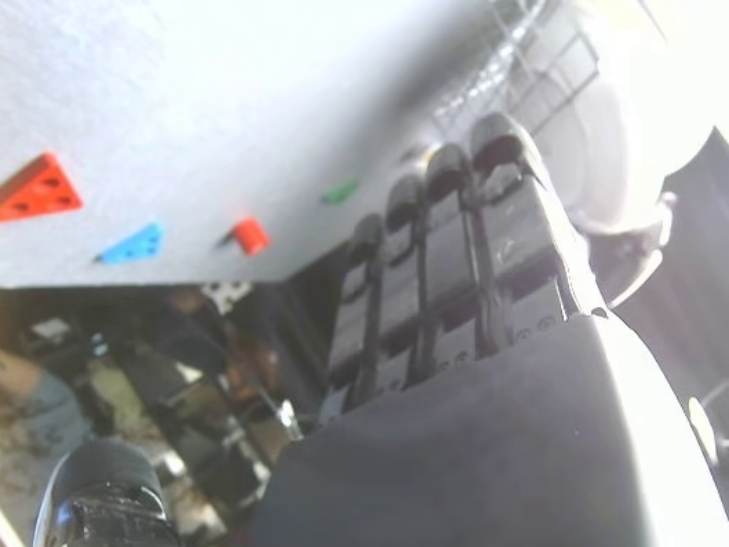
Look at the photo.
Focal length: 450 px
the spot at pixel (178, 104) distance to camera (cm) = 27
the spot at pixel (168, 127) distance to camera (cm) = 28
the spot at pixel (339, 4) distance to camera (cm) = 27
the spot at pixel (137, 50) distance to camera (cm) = 22
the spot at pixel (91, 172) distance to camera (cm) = 27
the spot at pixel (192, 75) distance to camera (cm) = 25
